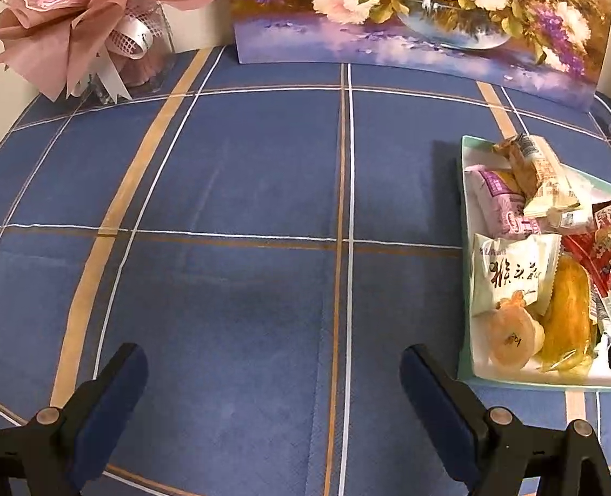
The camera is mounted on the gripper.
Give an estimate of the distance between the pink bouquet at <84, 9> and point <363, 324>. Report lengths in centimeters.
I get 44.3 cm.

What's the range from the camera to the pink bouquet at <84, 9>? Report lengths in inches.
The depth is 9.6 in.

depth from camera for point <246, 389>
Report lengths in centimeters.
Around 21.6 cm.

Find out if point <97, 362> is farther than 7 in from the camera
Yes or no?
Yes.

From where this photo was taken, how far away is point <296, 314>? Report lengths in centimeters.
Roughly 24.4 cm from the viewpoint.

